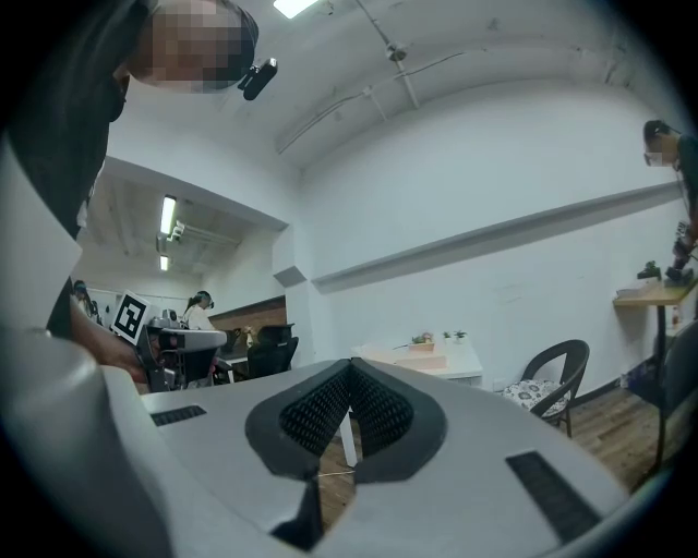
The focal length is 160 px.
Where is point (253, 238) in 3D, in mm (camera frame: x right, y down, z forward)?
(-1769, -738, 2726)

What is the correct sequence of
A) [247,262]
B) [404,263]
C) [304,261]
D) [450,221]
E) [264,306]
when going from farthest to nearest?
[247,262]
[264,306]
[304,261]
[404,263]
[450,221]

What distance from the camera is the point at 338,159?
175.5cm

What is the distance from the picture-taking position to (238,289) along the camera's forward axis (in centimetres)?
281.5

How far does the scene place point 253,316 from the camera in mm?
2629

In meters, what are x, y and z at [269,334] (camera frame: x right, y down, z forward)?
(-0.634, 0.440, 1.193)

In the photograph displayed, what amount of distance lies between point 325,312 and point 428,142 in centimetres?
197.3

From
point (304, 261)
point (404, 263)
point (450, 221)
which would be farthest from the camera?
point (304, 261)

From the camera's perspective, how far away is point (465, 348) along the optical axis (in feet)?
2.81

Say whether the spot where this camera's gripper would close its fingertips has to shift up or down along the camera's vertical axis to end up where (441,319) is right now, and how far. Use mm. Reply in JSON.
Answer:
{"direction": "down", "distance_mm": 262}

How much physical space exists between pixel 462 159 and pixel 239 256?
3767 mm

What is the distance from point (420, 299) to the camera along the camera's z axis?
124.9cm

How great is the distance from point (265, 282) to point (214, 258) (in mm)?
3328

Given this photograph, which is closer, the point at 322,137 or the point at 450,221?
the point at 450,221

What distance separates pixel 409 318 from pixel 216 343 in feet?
4.24

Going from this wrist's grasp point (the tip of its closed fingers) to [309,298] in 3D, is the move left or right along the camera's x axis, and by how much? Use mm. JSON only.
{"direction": "left", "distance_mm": 411}

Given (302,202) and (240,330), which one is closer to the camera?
(302,202)

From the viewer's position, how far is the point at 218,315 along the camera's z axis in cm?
354.8

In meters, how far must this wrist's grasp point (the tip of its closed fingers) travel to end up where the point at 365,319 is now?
1.42

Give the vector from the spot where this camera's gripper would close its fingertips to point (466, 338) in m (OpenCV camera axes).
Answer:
(0.786, 0.351, 0.836)

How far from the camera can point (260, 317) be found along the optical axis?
98.65 inches

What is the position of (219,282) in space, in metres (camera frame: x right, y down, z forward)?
(-3.315, 0.112, 3.558)

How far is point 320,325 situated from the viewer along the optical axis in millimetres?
1645

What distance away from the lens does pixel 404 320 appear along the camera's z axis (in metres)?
1.29

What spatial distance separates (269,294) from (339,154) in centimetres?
207.0

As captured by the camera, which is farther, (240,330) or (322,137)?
(240,330)

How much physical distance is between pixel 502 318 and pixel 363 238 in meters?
1.26
